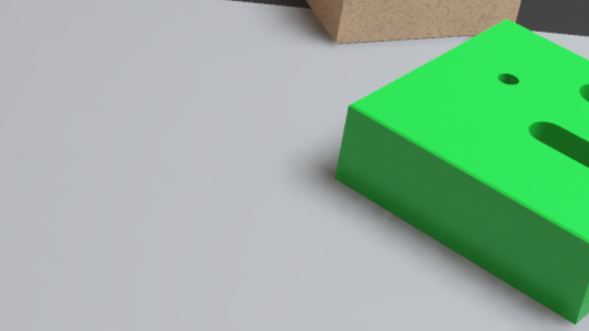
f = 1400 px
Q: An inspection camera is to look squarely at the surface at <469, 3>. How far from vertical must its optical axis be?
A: ~90 deg
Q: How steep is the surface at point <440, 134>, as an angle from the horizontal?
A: ~0 deg
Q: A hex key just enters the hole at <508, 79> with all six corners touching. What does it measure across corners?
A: ~0.6 centimetres
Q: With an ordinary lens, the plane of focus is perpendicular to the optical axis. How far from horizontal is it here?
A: ~55 deg
